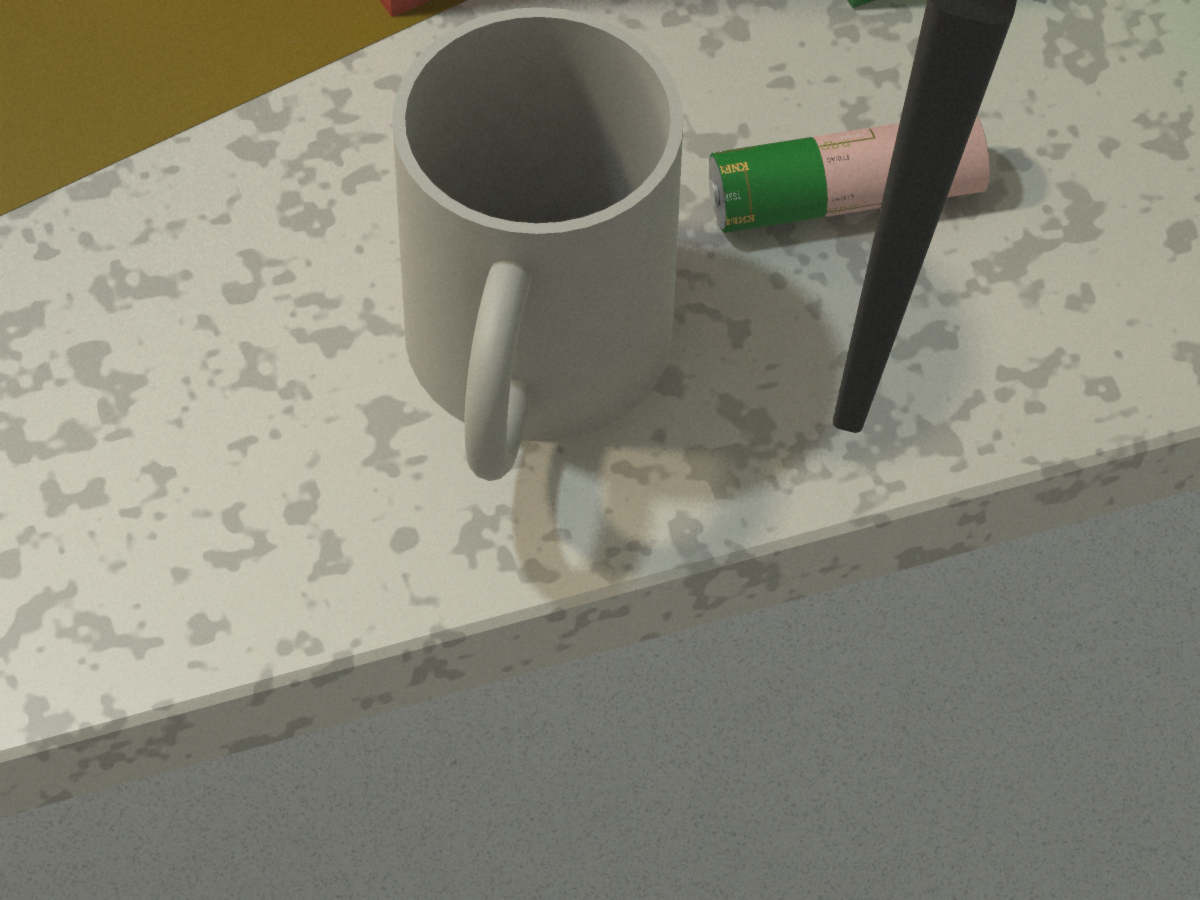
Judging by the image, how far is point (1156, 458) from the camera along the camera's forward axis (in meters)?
0.868

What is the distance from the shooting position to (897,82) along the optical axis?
0.926m

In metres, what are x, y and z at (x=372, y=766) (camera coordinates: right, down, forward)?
(-0.119, 0.166, 1.810)

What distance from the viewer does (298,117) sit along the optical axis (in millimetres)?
917

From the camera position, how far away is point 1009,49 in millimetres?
933

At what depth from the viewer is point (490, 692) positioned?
72.27 inches

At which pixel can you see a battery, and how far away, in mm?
[820,176], 884 mm

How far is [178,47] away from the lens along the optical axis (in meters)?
0.929

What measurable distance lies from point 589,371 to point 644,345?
0.017m

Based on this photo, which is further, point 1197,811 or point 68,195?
point 1197,811

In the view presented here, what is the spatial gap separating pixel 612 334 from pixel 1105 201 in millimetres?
153

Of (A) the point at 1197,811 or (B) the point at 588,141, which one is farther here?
(A) the point at 1197,811

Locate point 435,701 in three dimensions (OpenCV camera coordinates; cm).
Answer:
(-8.7, 13.3, 183.2)

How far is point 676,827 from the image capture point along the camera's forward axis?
5.880ft

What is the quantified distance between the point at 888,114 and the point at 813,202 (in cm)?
4.8

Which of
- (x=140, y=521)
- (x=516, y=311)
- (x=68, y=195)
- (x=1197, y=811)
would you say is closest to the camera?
(x=516, y=311)

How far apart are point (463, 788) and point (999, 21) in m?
1.289

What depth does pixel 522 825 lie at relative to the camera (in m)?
1.792
